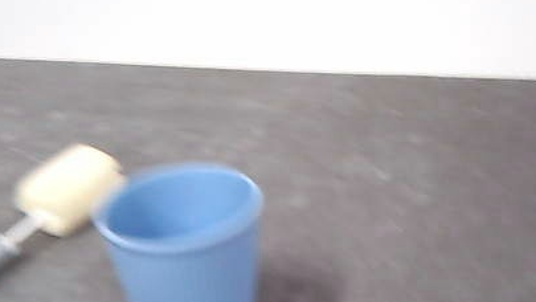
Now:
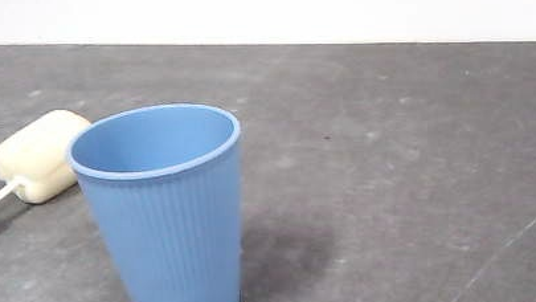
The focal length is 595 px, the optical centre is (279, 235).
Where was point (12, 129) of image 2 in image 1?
[34, 155]
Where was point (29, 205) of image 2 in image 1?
[51, 238]
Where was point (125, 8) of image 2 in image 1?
[145, 32]
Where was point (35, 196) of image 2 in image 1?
[56, 230]
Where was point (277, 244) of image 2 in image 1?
[287, 288]
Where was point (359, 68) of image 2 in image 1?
[372, 101]
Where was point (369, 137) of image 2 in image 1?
[381, 178]
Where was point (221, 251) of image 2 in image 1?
out of view
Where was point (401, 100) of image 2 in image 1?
[412, 138]
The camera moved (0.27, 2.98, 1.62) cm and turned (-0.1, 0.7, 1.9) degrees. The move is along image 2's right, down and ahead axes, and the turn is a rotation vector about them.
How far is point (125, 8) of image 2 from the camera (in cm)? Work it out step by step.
In image 1: (145, 32)
Lens distortion: small
Without the rotation = (145, 32) rotated by (0.1, -0.7, -1.9) degrees = (131, 35)
Parallax in y = 35 - 8 = 27 px
Pixels from centre = 35 - 235 = -200 px
Depth = (focal length · move down - pixels from centre · move ahead) / parallax = (595 · 2.98 - (-200) · 1.62) / 27 = (1773.1 - (-324)) / 27 = 2097.1 / 27 = 77.7 cm
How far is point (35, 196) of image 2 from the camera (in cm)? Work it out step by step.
In image 1: (56, 230)
Lens distortion: small
Without the rotation = (56, 230) rotated by (0.1, -0.7, -1.9) degrees = (48, 236)
Parallax in y = 236 - 196 = 40 px
Pixels from centre = 236 - 235 = 1 px
Depth = (focal length · move down - pixels from centre · move ahead) / parallax = (595 · 2.98 - 1 · 1.62) / 40 = (1773.1 - 1.62) / 40 = 1771.48 / 40 = 44.3 cm
